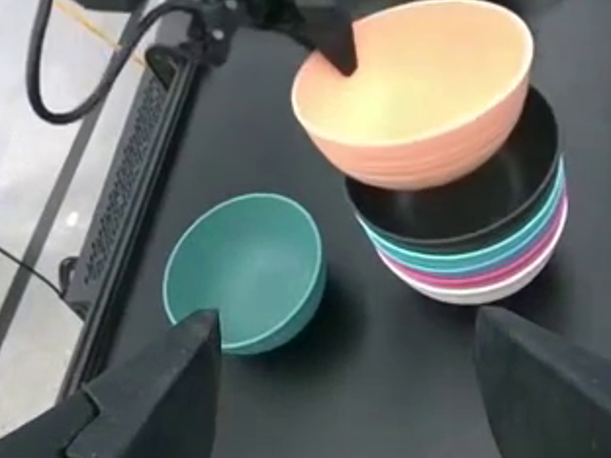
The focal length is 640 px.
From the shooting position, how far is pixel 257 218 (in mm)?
596

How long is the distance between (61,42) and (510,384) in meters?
3.006

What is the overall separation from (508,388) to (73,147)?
2401 mm

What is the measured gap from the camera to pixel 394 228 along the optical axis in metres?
0.418

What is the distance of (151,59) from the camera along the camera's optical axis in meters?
0.870

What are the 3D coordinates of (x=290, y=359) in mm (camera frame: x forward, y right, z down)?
(565, -13, 116)

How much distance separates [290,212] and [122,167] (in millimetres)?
777

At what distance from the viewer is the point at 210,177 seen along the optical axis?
0.725 meters

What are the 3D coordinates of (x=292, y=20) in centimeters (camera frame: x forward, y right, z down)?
(40.1, -0.8, -13.2)

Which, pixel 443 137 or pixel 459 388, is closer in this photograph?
pixel 443 137

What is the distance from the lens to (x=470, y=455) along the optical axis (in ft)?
1.543

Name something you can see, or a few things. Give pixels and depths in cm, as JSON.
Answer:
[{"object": "peach-orange bowl", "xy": [414, 65], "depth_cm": 44.1}]

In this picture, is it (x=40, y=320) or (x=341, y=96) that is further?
(x=40, y=320)

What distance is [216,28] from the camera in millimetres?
369

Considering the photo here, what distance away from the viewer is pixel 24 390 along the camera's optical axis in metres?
1.775

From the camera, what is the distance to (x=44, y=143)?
2386 millimetres

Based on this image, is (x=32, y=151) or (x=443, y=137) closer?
(x=443, y=137)

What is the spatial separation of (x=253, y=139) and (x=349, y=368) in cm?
31.0
